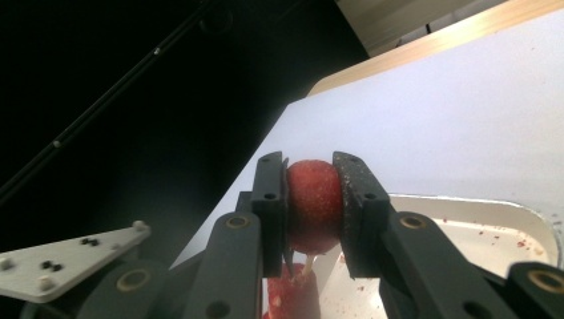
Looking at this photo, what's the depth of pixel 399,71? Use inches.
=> That's 15.3 inches.
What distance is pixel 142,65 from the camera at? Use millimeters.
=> 1039 millimeters from the camera.
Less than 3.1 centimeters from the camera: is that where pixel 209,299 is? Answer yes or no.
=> No
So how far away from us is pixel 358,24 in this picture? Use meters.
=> Estimated at 1.546 meters.
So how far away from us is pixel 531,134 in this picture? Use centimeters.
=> Close to 20.2 centimeters.
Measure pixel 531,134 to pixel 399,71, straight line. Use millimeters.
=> 213 millimeters or so.
